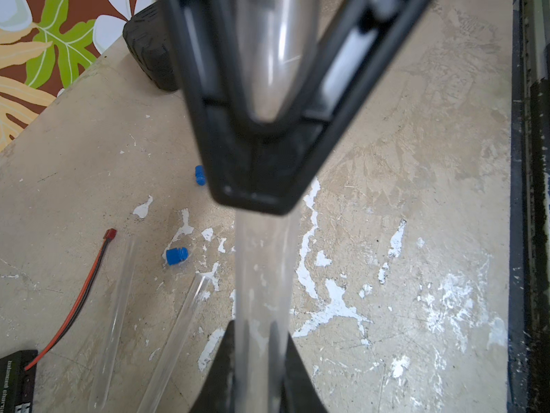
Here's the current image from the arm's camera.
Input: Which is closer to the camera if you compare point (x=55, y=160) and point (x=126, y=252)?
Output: Point (x=126, y=252) is the nearer one.
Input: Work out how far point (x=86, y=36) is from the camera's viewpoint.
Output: Approximately 44.2 cm.
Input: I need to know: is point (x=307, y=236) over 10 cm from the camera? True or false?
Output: True.
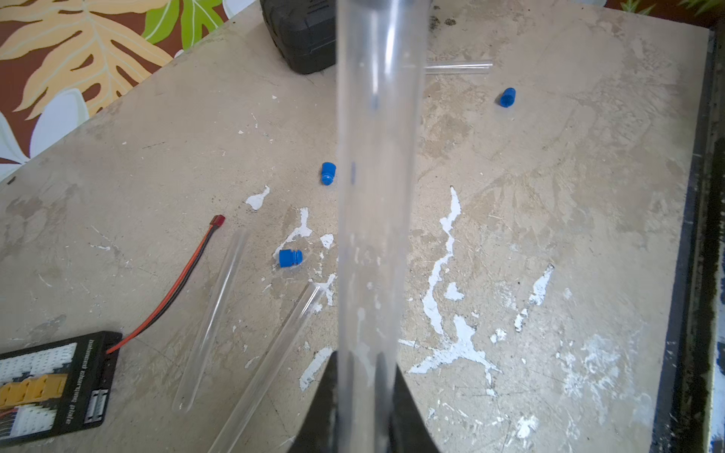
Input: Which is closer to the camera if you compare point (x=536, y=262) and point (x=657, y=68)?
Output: Point (x=536, y=262) is the nearer one.
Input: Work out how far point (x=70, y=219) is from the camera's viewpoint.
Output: Approximately 29.6 cm.
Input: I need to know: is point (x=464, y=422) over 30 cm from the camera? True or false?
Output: False.
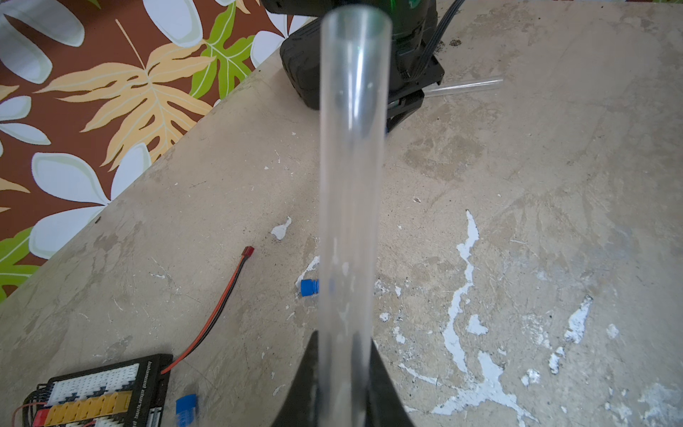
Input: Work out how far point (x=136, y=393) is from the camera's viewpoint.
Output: Approximately 22.9 cm.
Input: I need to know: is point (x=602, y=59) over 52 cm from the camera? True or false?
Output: False.
